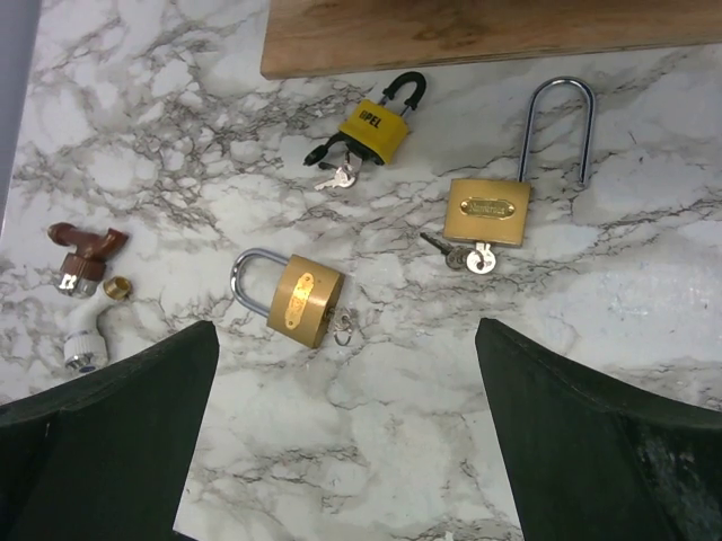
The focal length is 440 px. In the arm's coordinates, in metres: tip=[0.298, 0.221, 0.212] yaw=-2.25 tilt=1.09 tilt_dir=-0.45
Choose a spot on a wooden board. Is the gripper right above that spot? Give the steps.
Wooden board: pixel (475, 34)
Where the gripper would land: (464, 340)
Error right in the picture ~ 0.025 m
Error up in the picture ~ 0.232 m
Picture right, in the arm's axes = (cos(yaw), sin(yaw)) = (cos(-2.25), sin(-2.25)) = (-0.628, -0.778)
Picture up, in the arm's axes = (-sin(yaw), cos(yaw)) = (0.778, -0.628)
Move = error right * picture right + error up * picture up = 0.025 * (-0.628, -0.778) + 0.232 * (0.778, -0.628) = (0.165, -0.165) m
New position = tip + move = (0.298, 0.221) + (0.165, -0.165) = (0.463, 0.056) m
Distance to move = sqrt(0.165**2 + (-0.165)**2) = 0.233 m
Lined up (within 0.02 m)? 0.233 >= 0.02, so no
